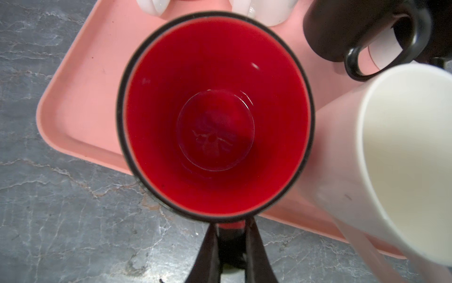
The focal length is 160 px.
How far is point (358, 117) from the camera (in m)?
0.066
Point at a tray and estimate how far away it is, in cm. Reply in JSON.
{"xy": [77, 103], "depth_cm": 14.6}
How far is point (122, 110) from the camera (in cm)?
6.2
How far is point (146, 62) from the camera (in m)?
0.068
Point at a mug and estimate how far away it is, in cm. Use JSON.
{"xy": [203, 137], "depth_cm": 13.1}
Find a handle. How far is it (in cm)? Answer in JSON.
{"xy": [416, 11], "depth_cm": 11.8}
